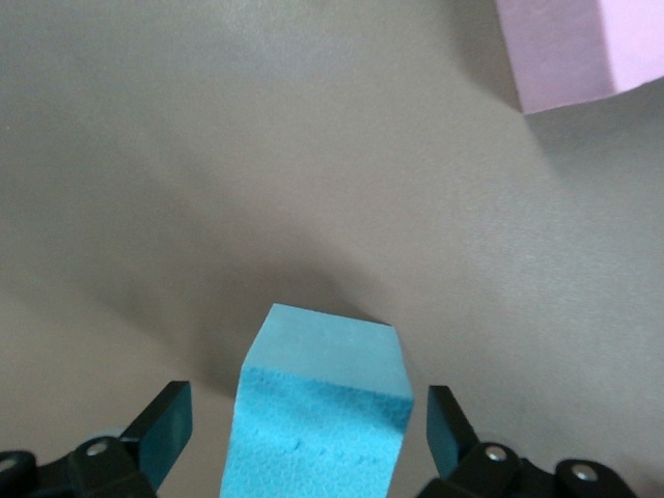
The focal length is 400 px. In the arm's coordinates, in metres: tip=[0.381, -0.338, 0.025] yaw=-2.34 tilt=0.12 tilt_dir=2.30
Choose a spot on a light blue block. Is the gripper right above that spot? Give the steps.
Light blue block: at (324, 402)
Spot straight below the gripper: (310, 405)
Offset right in the image: about 0.007 m
Offset up in the image: about 0.020 m
Image right, in the arm's axes = (cos(yaw), sin(yaw)) = (cos(-2.34), sin(-2.34)) = (-0.696, -0.718)
Image up, in the arm's axes = (-sin(yaw), cos(yaw)) = (0.718, -0.696)
Move = offset right * image right + offset up * image up = 0.007 * (-0.696, -0.718) + 0.020 * (0.718, -0.696) = (0.009, -0.019) m
New position = tip + move = (0.381, -0.338) + (0.009, -0.019) = (0.390, -0.357) m
Distance to move = sqrt(0.009^2 + (-0.019)^2) = 0.021 m
Lined up (within 0.02 m)? 0.021 >= 0.02, so no
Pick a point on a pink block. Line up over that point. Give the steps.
Pink block: at (577, 51)
Spot straight below the gripper: (310, 405)
Offset right in the image: about 0.087 m
Offset up in the image: about 0.129 m
Image right, in the arm's axes = (cos(yaw), sin(yaw)) = (cos(-2.34), sin(-2.34)) = (-0.696, -0.718)
Image up, in the arm's axes = (-sin(yaw), cos(yaw)) = (0.718, -0.696)
Move = offset right * image right + offset up * image up = 0.087 * (-0.696, -0.718) + 0.129 * (0.718, -0.696) = (0.032, -0.152) m
New position = tip + move = (0.381, -0.338) + (0.032, -0.152) = (0.413, -0.490) m
Distance to move = sqrt(0.032^2 + (-0.152)^2) = 0.155 m
Lined up before moving (within 0.02 m)? 0.155 >= 0.02, so no
